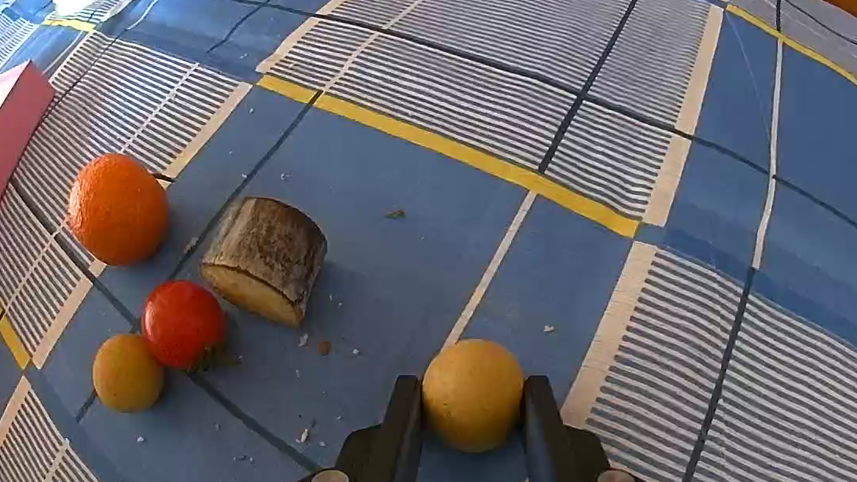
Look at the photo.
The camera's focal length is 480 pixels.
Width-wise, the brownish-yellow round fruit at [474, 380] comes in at 2.3 centimeters.
